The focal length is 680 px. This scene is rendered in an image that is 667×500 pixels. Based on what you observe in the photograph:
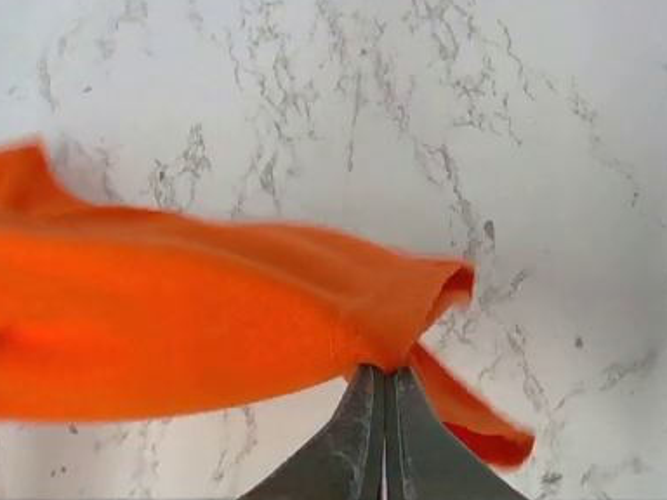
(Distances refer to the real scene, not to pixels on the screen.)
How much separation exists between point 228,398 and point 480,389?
9.84 inches

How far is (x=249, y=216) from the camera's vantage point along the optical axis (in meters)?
0.546

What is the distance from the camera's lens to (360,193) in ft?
1.646

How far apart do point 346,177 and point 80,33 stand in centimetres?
35.8

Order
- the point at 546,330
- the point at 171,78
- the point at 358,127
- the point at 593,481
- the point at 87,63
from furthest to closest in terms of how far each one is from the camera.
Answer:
the point at 87,63, the point at 171,78, the point at 358,127, the point at 546,330, the point at 593,481

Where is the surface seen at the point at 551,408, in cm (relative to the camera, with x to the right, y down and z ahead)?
(13.3, 9.7, 40.0)

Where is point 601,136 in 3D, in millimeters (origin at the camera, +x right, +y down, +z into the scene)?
(172, -73, 425)

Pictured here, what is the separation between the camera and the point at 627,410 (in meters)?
0.378

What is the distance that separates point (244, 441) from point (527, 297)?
0.231 m

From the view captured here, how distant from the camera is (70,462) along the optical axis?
1.887 feet

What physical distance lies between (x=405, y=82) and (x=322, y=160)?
0.085 m

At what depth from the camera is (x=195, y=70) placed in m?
0.614

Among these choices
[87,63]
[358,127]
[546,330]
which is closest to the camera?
[546,330]

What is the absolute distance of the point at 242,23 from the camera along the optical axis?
0.600 meters

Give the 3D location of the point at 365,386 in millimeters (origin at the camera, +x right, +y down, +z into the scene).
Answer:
(6, 25, 125)

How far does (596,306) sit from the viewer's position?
401mm

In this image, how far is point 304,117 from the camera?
21.40 inches

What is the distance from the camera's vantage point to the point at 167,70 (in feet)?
2.069

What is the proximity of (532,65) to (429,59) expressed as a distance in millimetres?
78

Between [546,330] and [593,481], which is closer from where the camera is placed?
[593,481]

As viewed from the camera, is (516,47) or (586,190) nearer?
(586,190)

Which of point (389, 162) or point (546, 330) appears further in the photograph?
point (389, 162)

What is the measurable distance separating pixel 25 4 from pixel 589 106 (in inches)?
24.10
